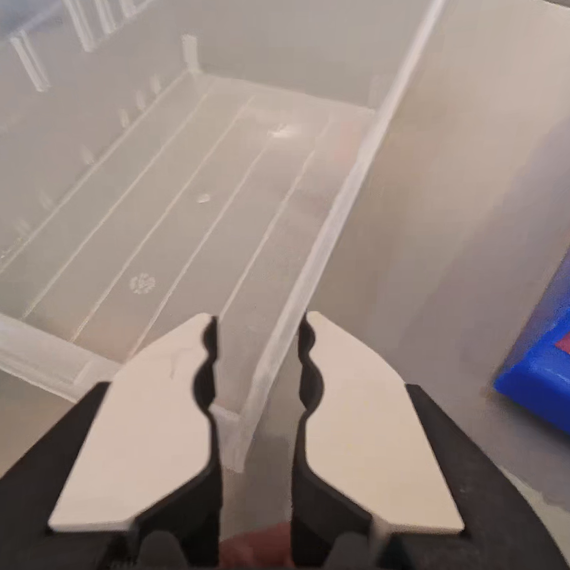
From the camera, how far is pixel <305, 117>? 30.6 centimeters.
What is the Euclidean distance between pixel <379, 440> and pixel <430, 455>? 1.0 centimeters.
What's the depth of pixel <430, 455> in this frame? 7.2 centimeters.
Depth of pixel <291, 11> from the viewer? 28.4 centimeters.
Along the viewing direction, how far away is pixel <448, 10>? 40.5 centimeters.
